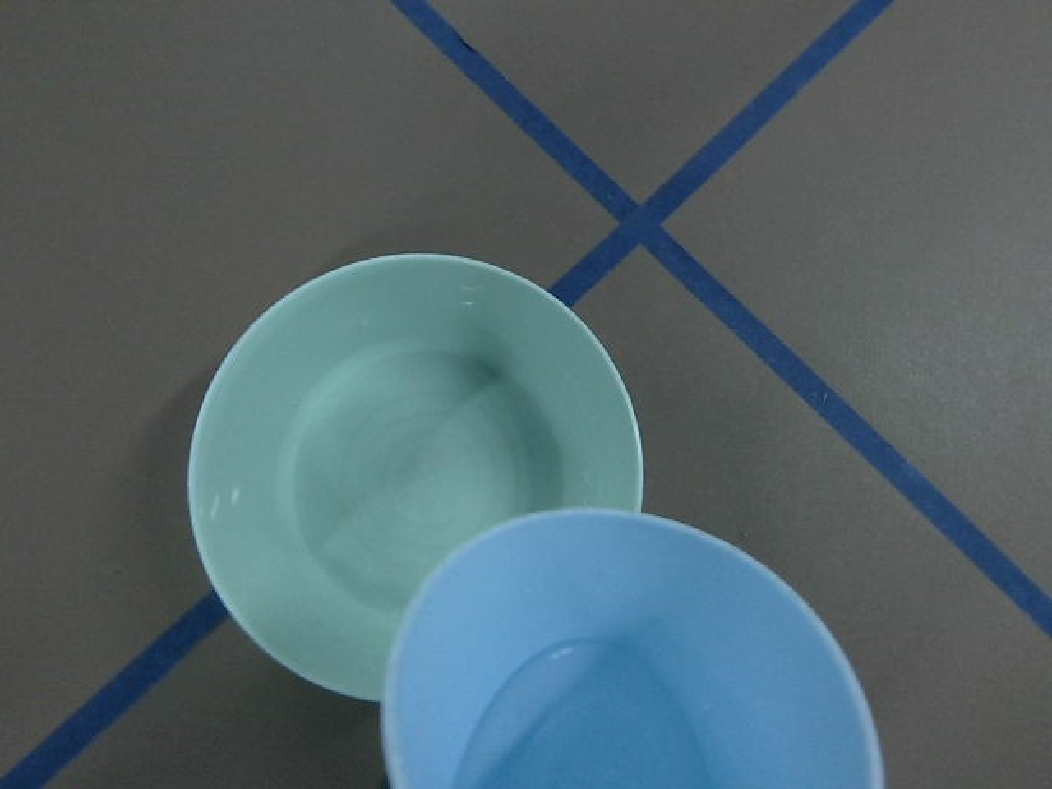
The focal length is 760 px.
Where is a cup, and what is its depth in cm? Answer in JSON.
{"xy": [641, 640], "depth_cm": 15.2}
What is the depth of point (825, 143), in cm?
27.6
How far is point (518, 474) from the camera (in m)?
0.24
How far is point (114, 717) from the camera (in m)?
0.22
